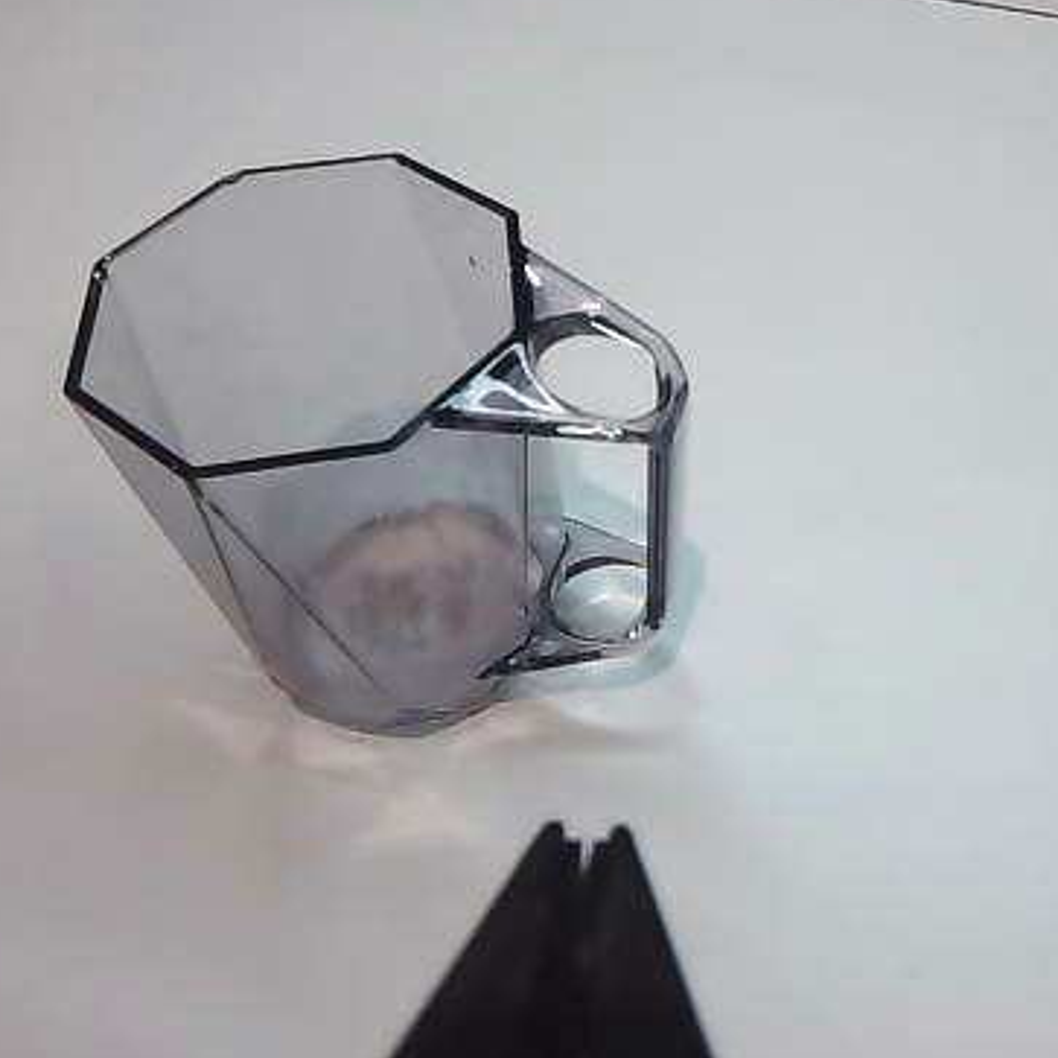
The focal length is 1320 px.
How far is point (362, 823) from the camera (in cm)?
27.4
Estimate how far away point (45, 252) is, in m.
0.396
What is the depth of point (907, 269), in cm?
38.0
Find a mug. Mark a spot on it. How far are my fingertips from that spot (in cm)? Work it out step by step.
Where the fingertips would meet: pixel (592, 885), depth ≈ 9.6 cm
Mug: pixel (307, 351), depth ≈ 27.7 cm
Ahead = object depth - fingertip depth = 27.7 - 9.6 = 18.1 cm
Right of the fingertips ≈ -7.6 cm
Down from the fingertips ≈ -4.1 cm
Total distance = √(ahead² + right² + down²) = √(18.1² + (-7.6)² + (-4.1)²) = 20.1 cm
